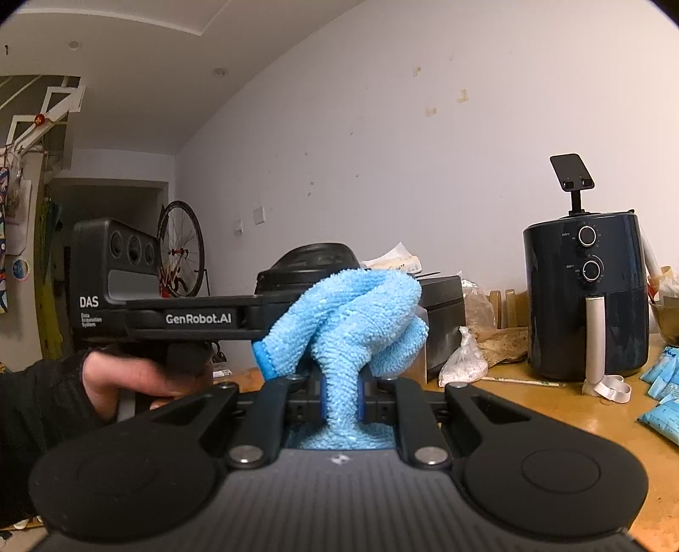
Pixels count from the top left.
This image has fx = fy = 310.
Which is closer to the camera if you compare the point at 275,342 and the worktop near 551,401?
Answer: Measured from the camera, the closer of the point at 275,342 and the worktop near 551,401 is the point at 275,342.
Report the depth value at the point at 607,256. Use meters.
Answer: From where the picture was taken, the point at 607,256 is about 0.378 meters away.
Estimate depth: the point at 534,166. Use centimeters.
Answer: The depth of the point at 534,166 is 79.3 centimeters.
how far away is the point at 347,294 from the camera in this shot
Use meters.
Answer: Measured from the camera, the point at 347,294 is 0.117 meters away.
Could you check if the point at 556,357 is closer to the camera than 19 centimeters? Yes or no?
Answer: no
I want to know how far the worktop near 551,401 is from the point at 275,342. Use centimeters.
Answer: The worktop near 551,401 and the point at 275,342 sit about 49.2 centimeters from each other.
